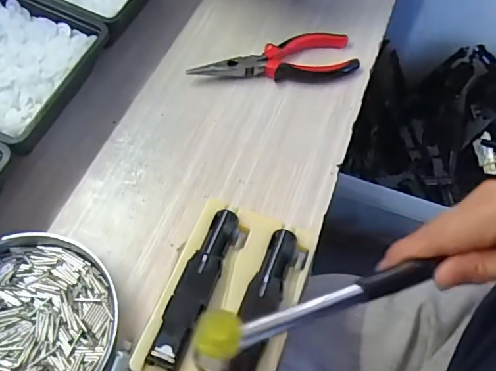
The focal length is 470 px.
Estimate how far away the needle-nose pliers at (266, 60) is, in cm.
45.1
